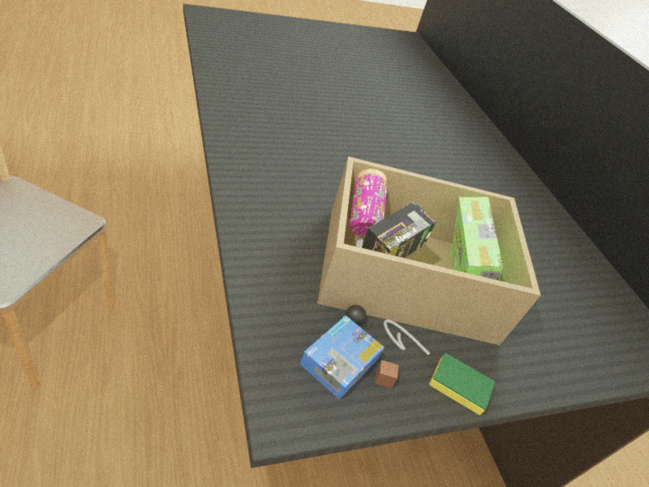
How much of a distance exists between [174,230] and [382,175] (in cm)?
148.3

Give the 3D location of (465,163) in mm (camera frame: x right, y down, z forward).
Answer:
(440, -250, 1551)

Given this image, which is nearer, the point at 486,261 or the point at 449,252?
the point at 486,261

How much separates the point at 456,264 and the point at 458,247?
5.1 cm

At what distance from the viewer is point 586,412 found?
56.57 inches

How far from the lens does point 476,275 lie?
941 mm

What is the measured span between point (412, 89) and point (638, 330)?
110.3 cm

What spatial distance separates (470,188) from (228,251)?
1.863 feet

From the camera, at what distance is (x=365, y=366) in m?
0.90

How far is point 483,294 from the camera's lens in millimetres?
956

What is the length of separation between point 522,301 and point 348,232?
42.8 cm

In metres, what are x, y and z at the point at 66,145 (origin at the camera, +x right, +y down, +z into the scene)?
(-1.329, -0.505, 2.560)

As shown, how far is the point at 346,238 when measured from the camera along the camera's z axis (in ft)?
3.89

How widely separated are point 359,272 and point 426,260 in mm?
299

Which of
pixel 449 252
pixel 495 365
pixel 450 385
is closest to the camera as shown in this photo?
pixel 450 385

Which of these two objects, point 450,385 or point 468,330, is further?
point 468,330

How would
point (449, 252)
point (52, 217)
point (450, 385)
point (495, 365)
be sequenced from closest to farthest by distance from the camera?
point (450, 385) < point (495, 365) < point (449, 252) < point (52, 217)

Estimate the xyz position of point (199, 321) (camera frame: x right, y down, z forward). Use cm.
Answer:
(-50.3, 31.1, 199.1)

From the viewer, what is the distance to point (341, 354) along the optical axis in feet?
2.96

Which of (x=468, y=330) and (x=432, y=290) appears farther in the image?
(x=468, y=330)

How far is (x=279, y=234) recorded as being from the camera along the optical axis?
1148 millimetres

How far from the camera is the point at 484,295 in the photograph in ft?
3.14

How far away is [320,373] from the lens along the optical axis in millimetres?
887
